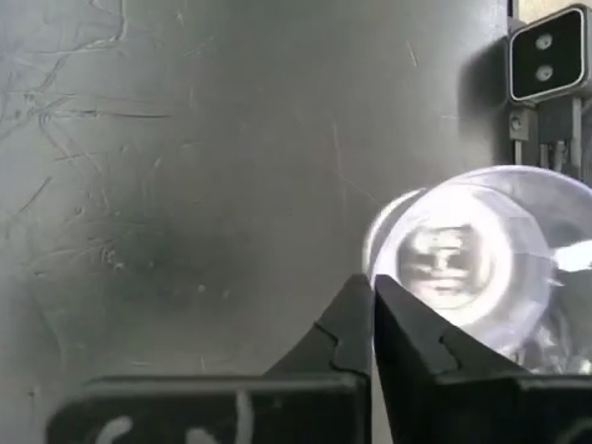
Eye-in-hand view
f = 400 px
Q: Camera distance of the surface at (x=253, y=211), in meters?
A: 0.179 m
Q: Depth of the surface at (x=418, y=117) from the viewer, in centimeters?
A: 21.3 cm
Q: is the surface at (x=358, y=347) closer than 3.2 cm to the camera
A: no
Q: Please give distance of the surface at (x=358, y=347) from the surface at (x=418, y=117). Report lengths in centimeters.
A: 17.7 cm
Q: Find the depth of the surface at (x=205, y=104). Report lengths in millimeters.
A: 172 mm
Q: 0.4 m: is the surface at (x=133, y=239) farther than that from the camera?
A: no
